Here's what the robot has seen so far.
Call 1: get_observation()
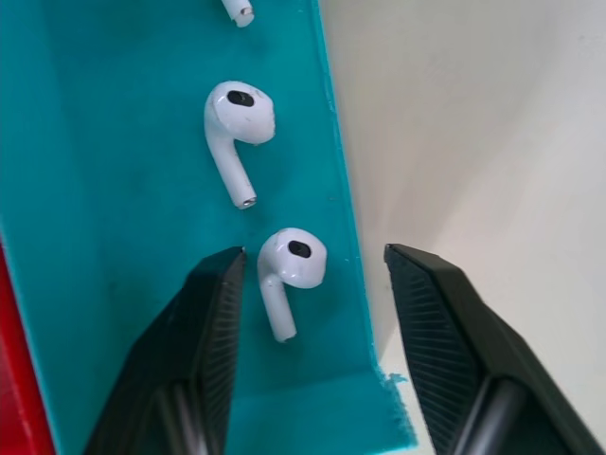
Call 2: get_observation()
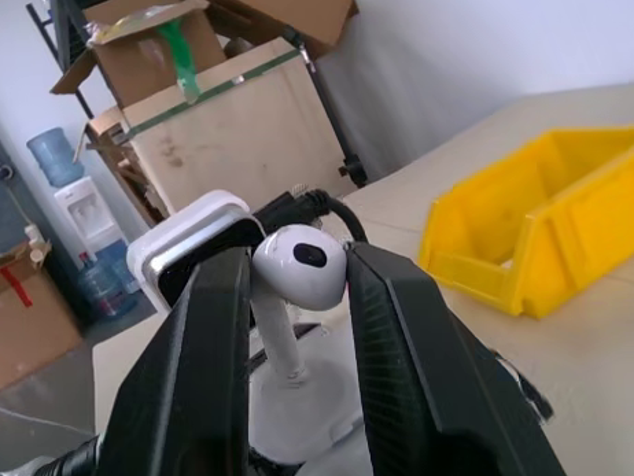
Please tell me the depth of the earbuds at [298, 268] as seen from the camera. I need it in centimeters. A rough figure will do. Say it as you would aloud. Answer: ten centimetres
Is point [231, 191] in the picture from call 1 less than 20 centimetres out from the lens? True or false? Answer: true
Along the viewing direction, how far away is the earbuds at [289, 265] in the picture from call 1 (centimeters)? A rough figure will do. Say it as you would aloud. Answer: ten centimetres
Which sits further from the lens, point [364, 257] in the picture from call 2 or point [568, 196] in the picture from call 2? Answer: point [568, 196] in the picture from call 2
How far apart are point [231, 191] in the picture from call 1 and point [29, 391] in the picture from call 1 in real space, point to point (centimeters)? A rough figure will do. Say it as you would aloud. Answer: seven centimetres
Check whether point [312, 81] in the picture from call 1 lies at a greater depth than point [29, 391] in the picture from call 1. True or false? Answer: true
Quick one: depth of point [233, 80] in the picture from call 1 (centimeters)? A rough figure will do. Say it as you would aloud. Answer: ten centimetres
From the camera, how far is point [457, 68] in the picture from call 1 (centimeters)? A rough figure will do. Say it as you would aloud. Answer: eleven centimetres
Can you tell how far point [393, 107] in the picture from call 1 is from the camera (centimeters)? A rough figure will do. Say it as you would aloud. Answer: eleven centimetres
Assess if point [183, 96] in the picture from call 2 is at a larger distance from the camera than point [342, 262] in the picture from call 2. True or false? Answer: true
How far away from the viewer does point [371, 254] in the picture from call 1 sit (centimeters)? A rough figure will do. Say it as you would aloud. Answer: eleven centimetres
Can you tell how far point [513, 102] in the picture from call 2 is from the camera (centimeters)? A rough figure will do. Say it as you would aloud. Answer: ninety-four centimetres
